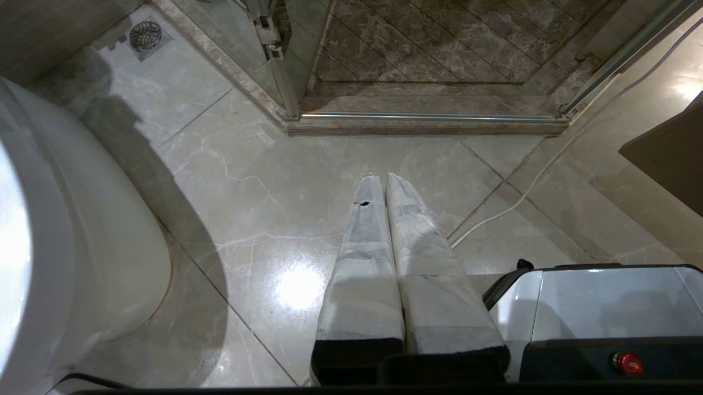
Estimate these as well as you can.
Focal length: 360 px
**Can you measure the spot at <665, 128> to the spot at <241, 86>? [mm]**
804

**Work out how far the spot at <518, 108> is from the spot at <489, 185>. [mm]**
191

**Give me the depth of the spot at <665, 128>. [mm]**
499

**Is the spot at <518, 108> less than 300mm from the camera? (yes/no)**
No.

**What depth does the camera see the spot at <252, 164> at? [mm]**
813

